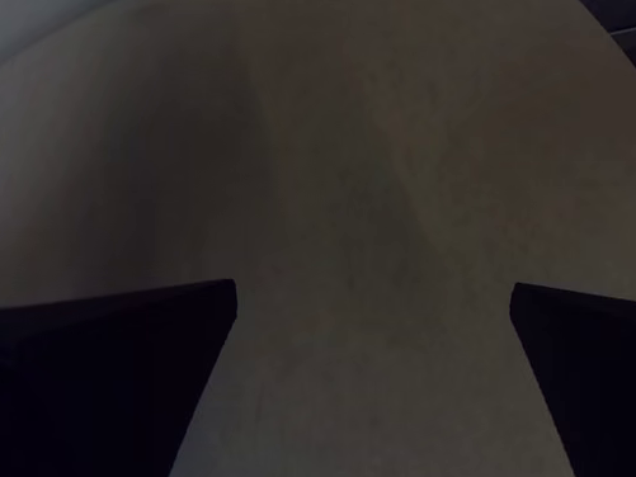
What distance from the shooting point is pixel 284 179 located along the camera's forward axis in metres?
0.225

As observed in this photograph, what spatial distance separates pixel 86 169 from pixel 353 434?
0.219 m

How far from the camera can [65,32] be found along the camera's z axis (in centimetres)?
31.5

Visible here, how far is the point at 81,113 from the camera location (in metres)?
0.270

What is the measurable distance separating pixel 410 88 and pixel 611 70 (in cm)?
13.4

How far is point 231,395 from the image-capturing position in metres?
0.192

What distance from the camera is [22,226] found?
24.6 cm

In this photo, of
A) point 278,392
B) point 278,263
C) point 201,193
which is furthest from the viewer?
point 201,193

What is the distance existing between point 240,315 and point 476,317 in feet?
0.357

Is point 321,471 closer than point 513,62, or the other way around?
point 321,471

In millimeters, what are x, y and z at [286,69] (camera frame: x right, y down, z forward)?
(-21, -102, 251)

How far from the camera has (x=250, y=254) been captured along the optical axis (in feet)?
0.701

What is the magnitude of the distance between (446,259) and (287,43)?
0.550 feet

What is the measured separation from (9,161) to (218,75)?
182mm

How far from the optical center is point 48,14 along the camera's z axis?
1.035 ft

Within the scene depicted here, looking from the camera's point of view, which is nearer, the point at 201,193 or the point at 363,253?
the point at 363,253

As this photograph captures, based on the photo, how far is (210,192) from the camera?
0.753 ft

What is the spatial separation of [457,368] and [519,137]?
0.125 metres

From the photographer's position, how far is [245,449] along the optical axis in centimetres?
18.2

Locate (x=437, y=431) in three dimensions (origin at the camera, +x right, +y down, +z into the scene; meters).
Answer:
(0.049, 0.086, 0.172)

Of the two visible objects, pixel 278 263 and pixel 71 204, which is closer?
pixel 278 263

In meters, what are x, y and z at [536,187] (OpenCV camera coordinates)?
(0.109, -0.024, 0.200)

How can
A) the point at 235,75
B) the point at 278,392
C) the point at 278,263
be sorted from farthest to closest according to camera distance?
the point at 235,75 → the point at 278,263 → the point at 278,392
